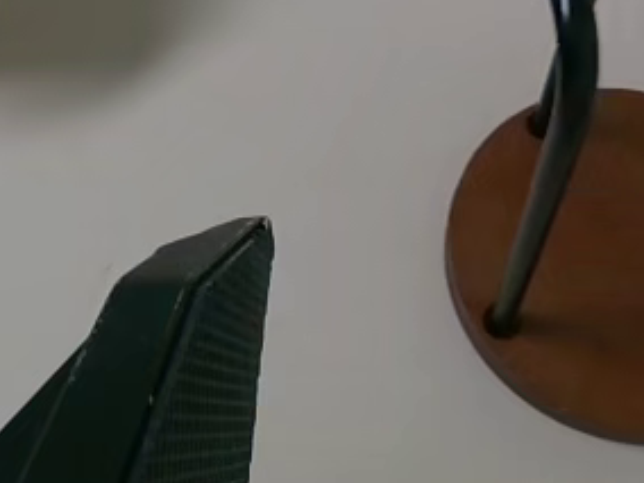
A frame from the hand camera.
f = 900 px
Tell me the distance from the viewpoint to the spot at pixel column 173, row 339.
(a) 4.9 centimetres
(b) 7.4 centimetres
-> b
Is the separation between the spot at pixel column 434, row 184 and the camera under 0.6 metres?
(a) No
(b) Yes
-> b
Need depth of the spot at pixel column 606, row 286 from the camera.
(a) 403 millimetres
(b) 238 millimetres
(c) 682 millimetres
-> b
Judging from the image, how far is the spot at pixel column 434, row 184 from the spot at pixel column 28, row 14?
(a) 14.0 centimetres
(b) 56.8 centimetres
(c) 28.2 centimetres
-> a
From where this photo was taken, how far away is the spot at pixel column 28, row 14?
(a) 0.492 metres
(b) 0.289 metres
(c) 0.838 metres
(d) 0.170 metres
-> b
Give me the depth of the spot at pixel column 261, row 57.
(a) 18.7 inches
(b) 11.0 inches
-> b
